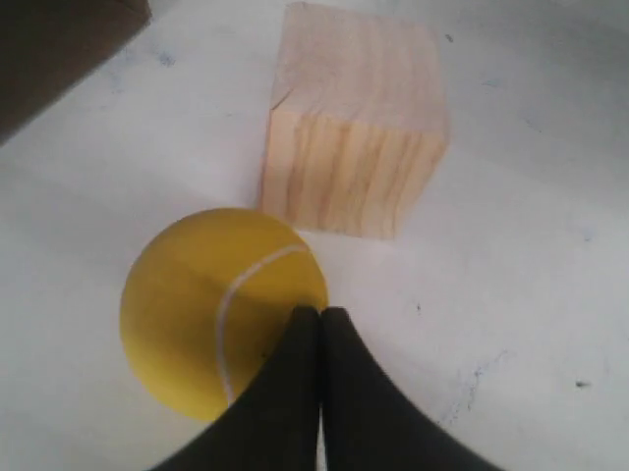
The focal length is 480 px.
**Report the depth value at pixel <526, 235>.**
about 23 cm

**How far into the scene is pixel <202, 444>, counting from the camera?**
about 6 cm

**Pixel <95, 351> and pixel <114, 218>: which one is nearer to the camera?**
pixel <95, 351>

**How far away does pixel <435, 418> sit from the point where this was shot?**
about 17 cm

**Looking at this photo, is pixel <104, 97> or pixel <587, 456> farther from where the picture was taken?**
pixel <104, 97>

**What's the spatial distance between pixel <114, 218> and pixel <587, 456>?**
about 20 cm

